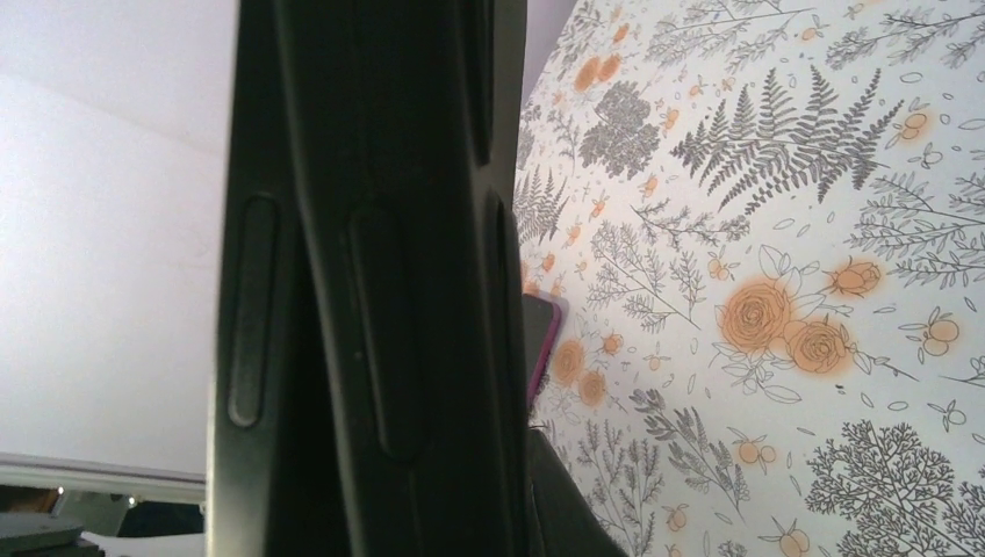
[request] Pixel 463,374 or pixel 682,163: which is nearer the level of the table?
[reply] Pixel 682,163.
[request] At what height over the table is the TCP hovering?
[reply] 21.2 centimeters.
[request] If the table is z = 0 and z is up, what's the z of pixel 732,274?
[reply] 0.0 centimeters.
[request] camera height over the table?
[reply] 26.6 centimeters.
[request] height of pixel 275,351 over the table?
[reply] 26.0 centimeters.
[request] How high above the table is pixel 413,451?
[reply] 24.6 centimeters.
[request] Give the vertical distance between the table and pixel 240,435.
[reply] 26.1 centimeters.
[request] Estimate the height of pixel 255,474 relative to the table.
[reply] 25.8 centimeters.
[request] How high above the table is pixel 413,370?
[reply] 24.8 centimeters.
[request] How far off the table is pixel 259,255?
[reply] 26.5 centimeters.
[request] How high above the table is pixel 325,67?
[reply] 26.5 centimeters.
